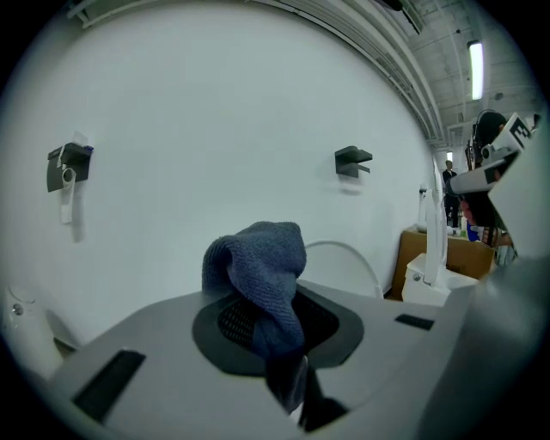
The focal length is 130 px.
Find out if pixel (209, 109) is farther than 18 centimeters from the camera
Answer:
yep
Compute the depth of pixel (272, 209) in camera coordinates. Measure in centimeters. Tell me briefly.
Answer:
It's roughly 42.3 centimeters from the lens.
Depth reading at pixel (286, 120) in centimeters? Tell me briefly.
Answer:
Maybe 41.8 centimeters.
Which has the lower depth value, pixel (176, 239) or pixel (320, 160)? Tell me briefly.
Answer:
I'd say pixel (176, 239).
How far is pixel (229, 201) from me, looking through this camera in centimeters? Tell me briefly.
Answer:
37.0 centimeters.
